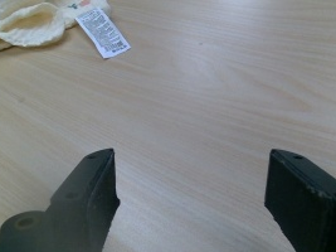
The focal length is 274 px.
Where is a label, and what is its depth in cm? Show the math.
Location: (102, 32)
Edge pixels: (91, 40), (113, 25)
Size in pixels = sqrt((113 - 91)^2 + (40 - 25)^2) = 27 px
True size ≈ 2.7 cm
Distance = focal length * true size / size in pixels = 274 * 2.7 / 27 = 27.4 cm
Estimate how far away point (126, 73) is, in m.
0.229
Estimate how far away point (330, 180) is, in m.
0.075
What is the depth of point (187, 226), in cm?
13.8
